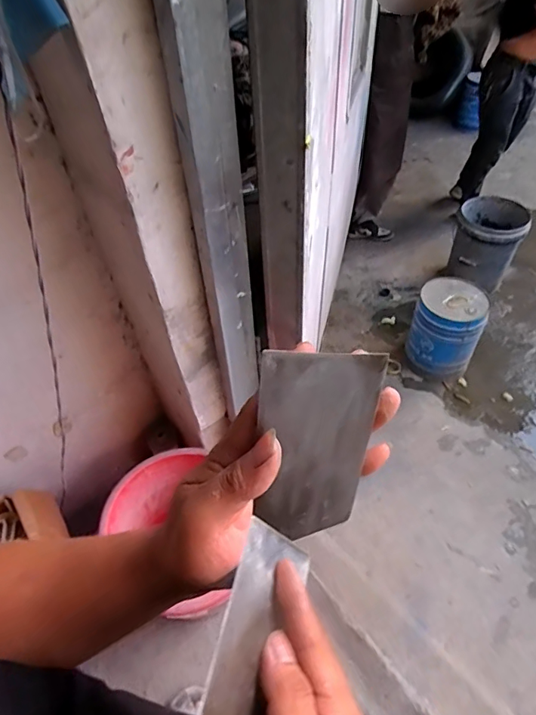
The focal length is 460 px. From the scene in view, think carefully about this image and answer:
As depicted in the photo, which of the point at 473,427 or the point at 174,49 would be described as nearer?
the point at 174,49

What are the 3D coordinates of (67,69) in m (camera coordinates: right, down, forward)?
(-0.258, -0.370, 0.594)

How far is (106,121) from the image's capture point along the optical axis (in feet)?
2.025

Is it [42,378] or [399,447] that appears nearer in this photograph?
[42,378]

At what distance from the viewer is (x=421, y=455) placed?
1710mm

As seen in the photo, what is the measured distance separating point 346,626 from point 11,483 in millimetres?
928

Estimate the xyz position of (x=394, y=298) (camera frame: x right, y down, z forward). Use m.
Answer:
(0.679, -0.318, 2.482)

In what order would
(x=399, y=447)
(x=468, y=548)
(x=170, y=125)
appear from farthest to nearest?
(x=399, y=447) > (x=468, y=548) > (x=170, y=125)

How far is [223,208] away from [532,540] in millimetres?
1452

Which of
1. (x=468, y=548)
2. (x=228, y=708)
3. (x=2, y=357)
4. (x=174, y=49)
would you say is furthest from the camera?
(x=468, y=548)

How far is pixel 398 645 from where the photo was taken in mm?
1165

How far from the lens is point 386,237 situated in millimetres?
2805

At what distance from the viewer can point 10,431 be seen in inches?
43.20

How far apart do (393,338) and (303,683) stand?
2155 millimetres

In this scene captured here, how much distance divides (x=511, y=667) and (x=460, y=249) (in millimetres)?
1886

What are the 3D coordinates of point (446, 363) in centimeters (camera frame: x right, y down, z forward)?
(76.1, 2.4, 197.0)

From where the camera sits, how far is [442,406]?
196.5 cm

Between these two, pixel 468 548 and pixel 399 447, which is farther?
pixel 399 447

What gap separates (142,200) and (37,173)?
249 mm

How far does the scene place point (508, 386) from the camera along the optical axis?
204.0 centimetres

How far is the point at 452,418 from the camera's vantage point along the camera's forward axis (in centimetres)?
190.5

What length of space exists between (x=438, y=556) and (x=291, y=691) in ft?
4.422

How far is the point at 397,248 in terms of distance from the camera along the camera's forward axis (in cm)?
275.1
